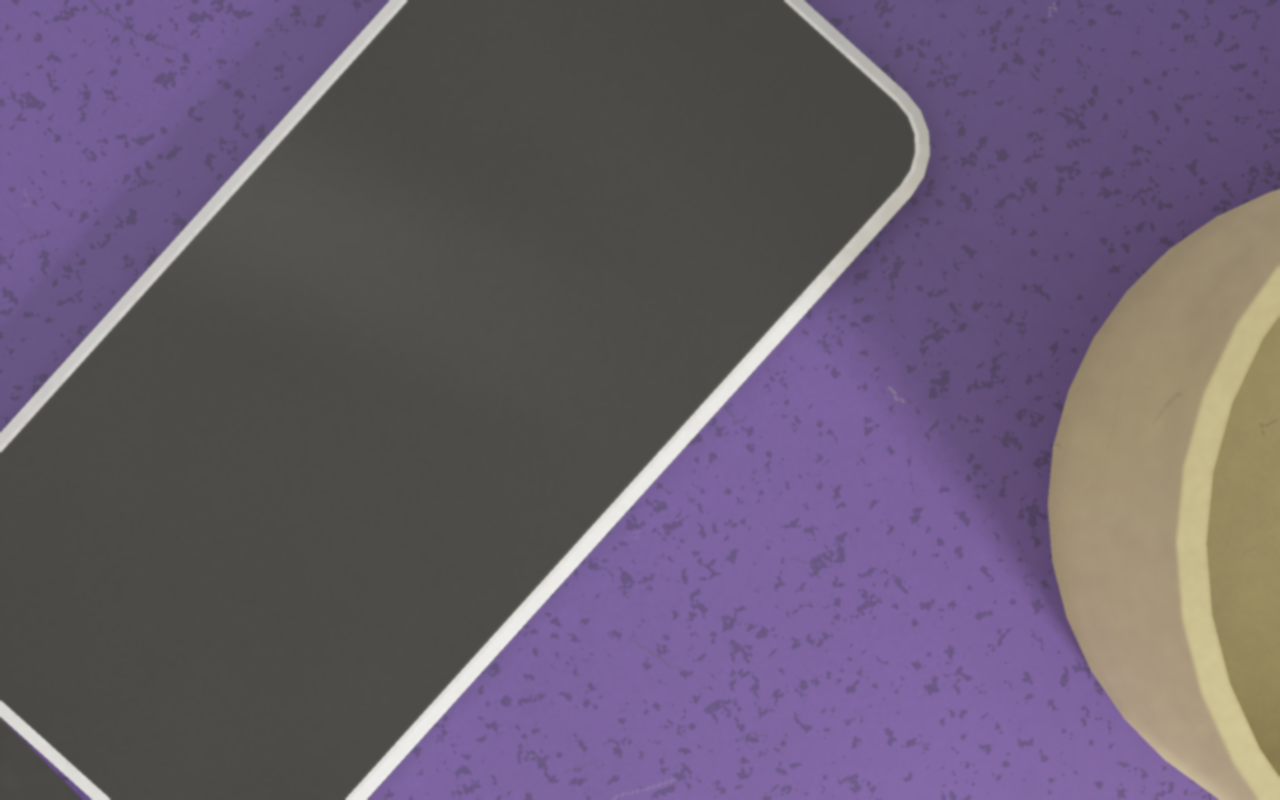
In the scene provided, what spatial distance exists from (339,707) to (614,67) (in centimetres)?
9.2

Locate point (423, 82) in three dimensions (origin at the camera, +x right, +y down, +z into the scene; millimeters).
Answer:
(-29, -42, 317)

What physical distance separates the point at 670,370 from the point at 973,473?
1.74 inches

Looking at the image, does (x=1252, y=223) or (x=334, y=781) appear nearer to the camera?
(x=1252, y=223)

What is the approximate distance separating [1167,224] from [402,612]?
0.379ft

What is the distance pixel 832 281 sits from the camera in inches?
12.54

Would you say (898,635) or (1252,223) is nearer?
(1252,223)

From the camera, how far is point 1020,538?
32.5cm

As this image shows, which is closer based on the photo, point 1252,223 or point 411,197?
point 1252,223

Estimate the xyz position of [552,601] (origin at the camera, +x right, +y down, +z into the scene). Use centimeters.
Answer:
(-1.2, 2.7, 32.6)

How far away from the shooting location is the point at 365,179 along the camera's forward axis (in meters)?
0.317

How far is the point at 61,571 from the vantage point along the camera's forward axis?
317mm

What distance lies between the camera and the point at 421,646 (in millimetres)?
317

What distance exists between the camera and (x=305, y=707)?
1.042 ft

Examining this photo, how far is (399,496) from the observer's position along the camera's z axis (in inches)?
12.49

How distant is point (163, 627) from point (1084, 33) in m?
0.147

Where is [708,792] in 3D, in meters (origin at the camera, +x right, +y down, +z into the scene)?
(0.009, 0.053, 0.326)

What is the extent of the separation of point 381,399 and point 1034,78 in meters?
0.098

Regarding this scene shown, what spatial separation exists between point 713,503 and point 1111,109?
0.249 ft

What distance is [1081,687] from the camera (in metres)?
0.325

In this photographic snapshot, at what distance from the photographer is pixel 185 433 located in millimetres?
317
